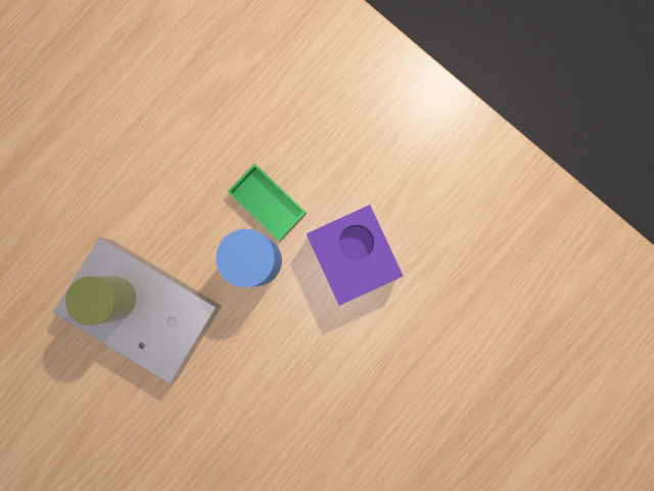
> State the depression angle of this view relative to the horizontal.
Roughly 87 deg.
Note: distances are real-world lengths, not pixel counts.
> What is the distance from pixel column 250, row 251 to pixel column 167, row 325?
Roughly 13.5 cm.
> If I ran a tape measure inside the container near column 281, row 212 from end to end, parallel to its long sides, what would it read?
Roughly 7.4 cm.
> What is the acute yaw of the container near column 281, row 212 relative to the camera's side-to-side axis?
Roughly 44 deg.
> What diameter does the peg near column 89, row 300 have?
Roughly 4.7 cm.
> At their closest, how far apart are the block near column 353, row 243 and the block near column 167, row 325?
Roughly 12.1 cm.
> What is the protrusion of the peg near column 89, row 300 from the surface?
Roughly 6.3 cm.
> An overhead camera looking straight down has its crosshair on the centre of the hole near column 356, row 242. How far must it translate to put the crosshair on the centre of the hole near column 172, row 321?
Roughly 21.3 cm.
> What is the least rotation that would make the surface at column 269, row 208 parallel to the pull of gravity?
Roughly 90 deg.
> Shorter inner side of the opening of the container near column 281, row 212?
Roughly 3.8 cm.
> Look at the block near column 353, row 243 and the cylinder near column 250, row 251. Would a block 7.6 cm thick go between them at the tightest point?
No.
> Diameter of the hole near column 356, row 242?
Roughly 3.7 cm.
